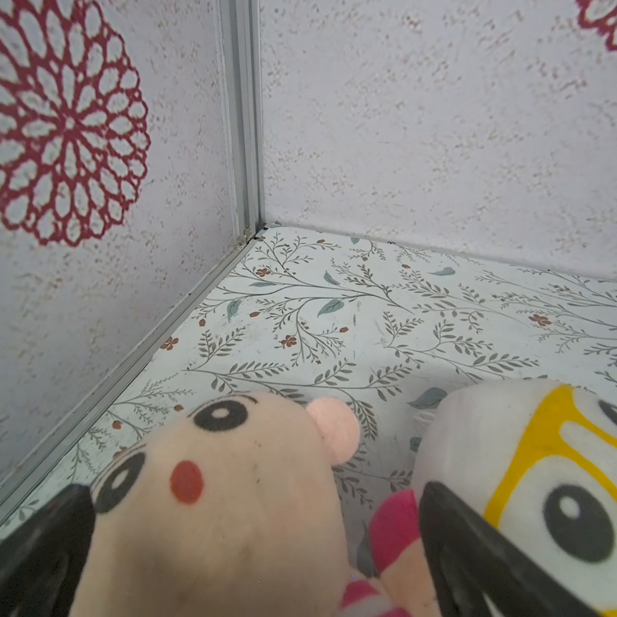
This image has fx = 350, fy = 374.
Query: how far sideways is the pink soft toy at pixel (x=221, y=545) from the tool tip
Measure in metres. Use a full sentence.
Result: The lateral shift required before the jaws line up with the pink soft toy at pixel (x=221, y=545) is 0.013 m to the left.
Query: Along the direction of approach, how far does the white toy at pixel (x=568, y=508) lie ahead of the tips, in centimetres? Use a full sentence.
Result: The remaining forward travel before the fingers are even with the white toy at pixel (x=568, y=508) is 1.1 cm.
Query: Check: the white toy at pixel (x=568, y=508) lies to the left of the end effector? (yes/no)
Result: no
